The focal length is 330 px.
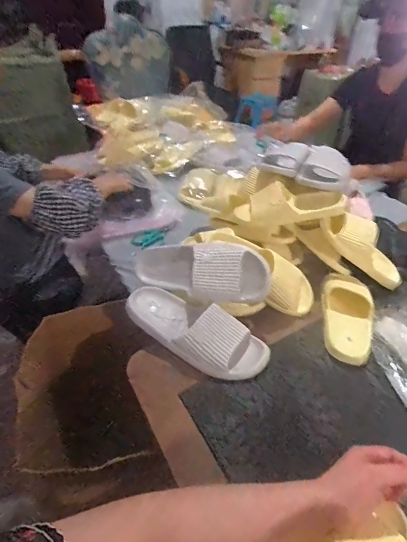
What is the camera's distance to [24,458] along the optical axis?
57.2cm

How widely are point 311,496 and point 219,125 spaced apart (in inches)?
54.82

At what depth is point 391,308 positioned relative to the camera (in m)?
0.718

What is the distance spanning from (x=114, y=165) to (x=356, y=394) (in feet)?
3.233

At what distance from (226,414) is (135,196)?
63.7 cm

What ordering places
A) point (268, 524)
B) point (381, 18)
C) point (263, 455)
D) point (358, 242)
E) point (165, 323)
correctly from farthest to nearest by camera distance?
1. point (381, 18)
2. point (358, 242)
3. point (165, 323)
4. point (263, 455)
5. point (268, 524)

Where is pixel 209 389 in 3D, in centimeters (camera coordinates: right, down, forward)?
(1.0, 20.4, 56.7)

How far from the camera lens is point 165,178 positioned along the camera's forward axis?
1162mm

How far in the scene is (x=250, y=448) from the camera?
0.506m

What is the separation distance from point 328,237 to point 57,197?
0.585m

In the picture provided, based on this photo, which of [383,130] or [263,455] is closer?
[263,455]

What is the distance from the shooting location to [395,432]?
520 mm

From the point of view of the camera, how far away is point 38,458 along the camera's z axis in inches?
22.47

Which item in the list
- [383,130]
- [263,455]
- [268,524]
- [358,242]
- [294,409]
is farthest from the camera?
[383,130]

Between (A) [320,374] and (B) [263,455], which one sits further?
(A) [320,374]

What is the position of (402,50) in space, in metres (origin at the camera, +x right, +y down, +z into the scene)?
(0.713, -0.789, 1.182)

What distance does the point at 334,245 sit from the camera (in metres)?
0.744

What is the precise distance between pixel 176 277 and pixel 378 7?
125.0 centimetres

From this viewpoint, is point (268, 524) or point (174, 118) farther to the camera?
point (174, 118)

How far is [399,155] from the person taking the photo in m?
1.340

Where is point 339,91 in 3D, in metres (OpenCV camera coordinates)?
(0.537, -0.710, 1.303)

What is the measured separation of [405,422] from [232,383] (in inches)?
11.07

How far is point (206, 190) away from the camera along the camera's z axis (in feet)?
3.636
